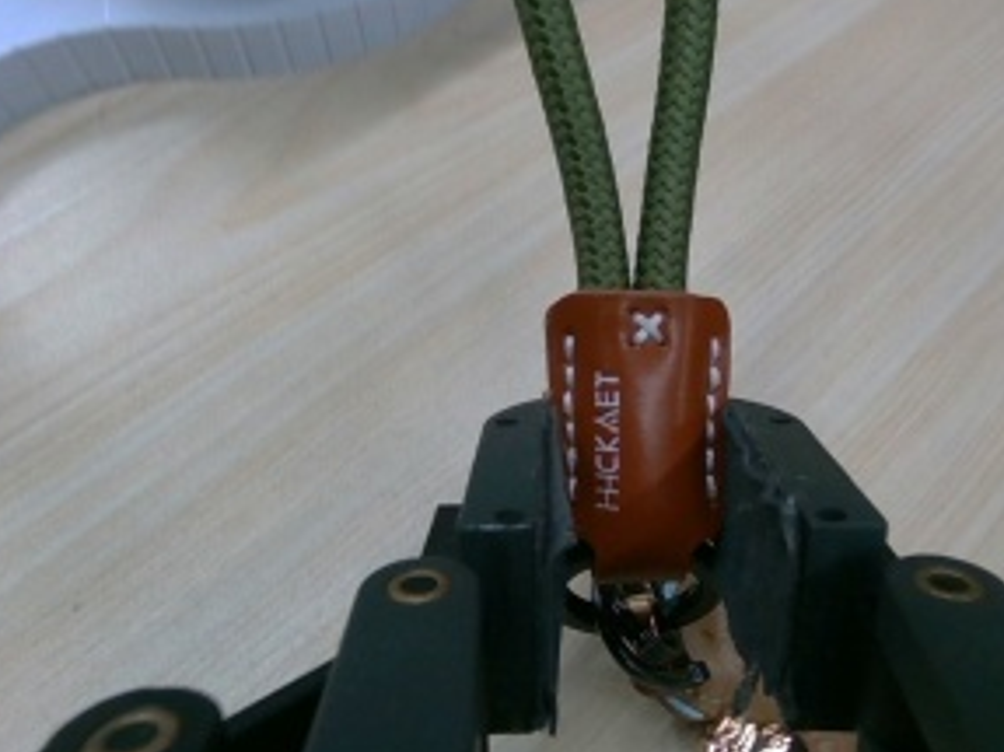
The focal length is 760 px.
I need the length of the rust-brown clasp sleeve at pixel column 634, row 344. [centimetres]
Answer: 3.5cm
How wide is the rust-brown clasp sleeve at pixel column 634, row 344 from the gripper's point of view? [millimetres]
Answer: 20mm
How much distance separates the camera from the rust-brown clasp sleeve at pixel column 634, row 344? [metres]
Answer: 0.091m
